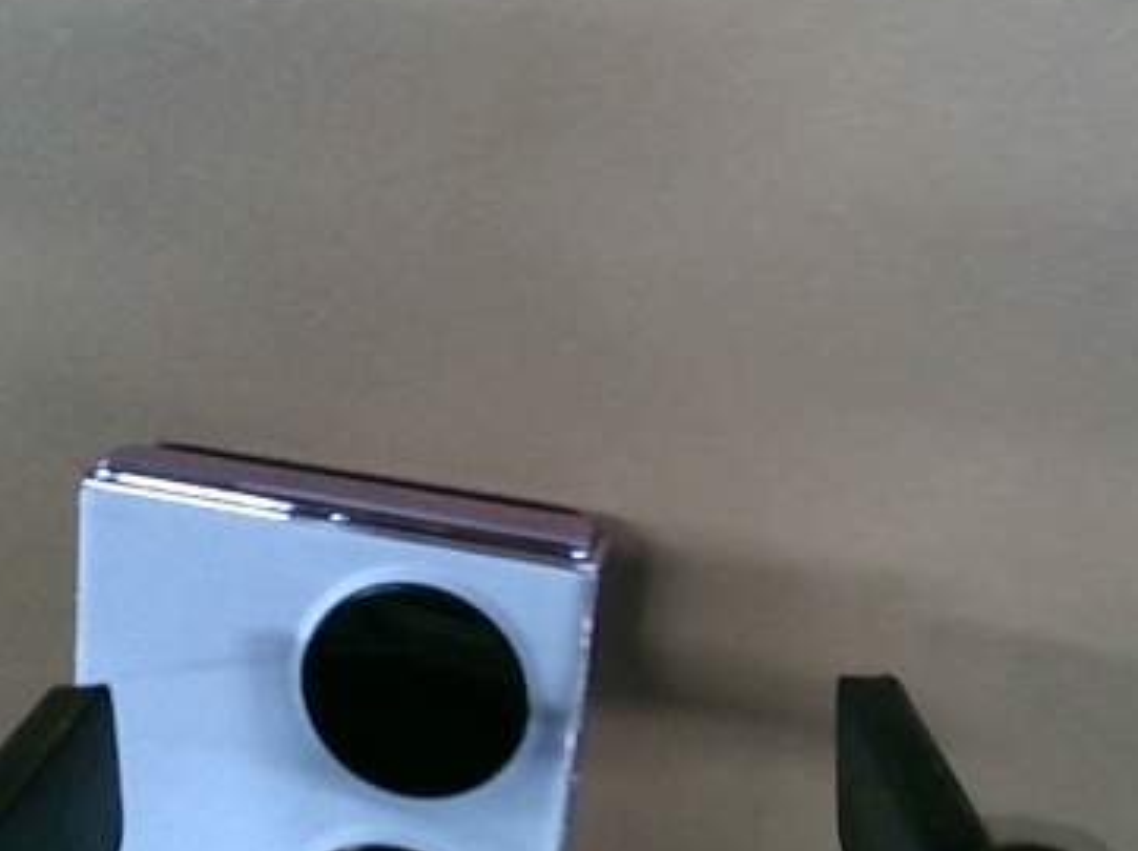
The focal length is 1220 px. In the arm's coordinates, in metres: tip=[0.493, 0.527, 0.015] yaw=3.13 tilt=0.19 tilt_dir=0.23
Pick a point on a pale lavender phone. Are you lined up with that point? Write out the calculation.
Pale lavender phone: pixel (335, 764)
Spot straight below the gripper: (479, 704)
Gap right in the image ≈ -0.020 m
Gap up in the image ≈ -0.009 m
Image right, in the arm's axes = (cos(yaw), sin(yaw)) = (cos(3.13), sin(3.13)) = (-1.000, 0.012)
Image up, in the arm's axes = (-sin(yaw), cos(yaw)) = (-0.012, -1.000)
Move = gap right · image right + gap up · image up = -0.020 · (-1.000, 0.012) + (-0.009) · (-0.012, -1.000) = (0.020, 0.009) m
Target = tip + move = (0.493, 0.527) + (0.020, 0.009) = (0.513, 0.536) m
Length of the move = √(0.020² + 0.009²) = 0.022 m
Lined up (within 0.02 m)? 0.022 ≥ 0.02, so no
